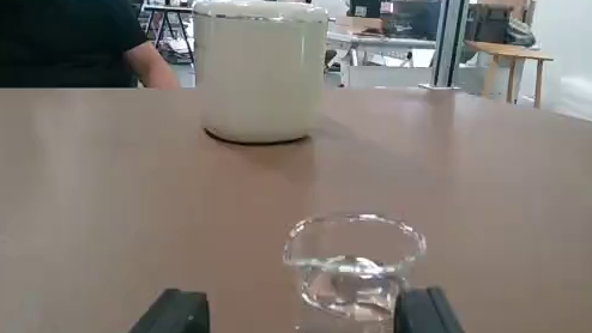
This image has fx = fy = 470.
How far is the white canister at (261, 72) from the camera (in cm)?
45.3
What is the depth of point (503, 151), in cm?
52.1
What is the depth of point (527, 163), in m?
0.48
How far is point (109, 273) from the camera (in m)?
0.24
